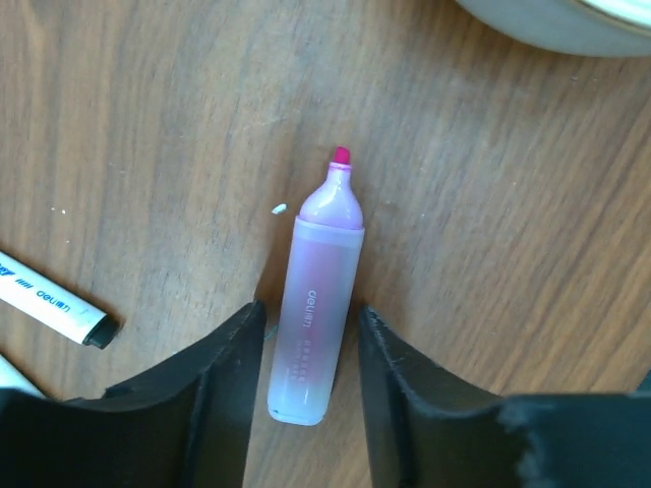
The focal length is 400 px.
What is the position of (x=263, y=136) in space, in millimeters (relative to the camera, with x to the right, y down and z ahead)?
(-23, -38, 135)

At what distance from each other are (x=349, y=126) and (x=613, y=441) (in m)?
0.118

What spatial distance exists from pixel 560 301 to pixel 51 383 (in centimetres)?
20.6

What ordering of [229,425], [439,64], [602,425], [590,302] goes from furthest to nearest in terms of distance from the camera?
[590,302] > [439,64] > [229,425] > [602,425]

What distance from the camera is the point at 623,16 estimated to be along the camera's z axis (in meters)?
0.072

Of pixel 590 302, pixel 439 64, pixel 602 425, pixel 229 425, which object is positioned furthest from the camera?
pixel 590 302

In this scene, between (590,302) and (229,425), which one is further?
(590,302)

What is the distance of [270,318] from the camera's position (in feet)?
0.501

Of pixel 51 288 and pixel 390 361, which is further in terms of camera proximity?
pixel 51 288

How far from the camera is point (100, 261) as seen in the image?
0.479ft

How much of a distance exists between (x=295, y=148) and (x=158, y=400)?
94mm

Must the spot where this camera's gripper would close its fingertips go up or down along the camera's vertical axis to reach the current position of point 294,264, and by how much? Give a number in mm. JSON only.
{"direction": "up", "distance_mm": 18}

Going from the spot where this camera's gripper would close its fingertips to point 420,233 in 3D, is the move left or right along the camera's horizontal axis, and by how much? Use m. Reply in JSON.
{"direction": "right", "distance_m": 0.040}

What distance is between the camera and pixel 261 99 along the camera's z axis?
131mm

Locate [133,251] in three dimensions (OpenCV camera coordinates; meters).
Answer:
(-0.073, 0.002, 0.145)

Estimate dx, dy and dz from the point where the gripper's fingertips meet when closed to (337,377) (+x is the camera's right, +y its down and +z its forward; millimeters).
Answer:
(10, 28, 11)

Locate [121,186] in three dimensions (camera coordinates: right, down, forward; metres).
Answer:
(-0.074, -0.021, 0.139)

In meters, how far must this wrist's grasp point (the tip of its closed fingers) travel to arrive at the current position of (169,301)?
0.054

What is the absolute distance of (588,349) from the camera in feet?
0.516

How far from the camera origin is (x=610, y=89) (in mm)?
131

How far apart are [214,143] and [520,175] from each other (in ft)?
0.351

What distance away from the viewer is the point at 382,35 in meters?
0.127

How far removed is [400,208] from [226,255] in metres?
0.066

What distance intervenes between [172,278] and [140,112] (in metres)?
0.059

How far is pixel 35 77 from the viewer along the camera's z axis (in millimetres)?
129

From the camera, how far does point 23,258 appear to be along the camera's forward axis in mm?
145

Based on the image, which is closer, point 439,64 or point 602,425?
point 602,425
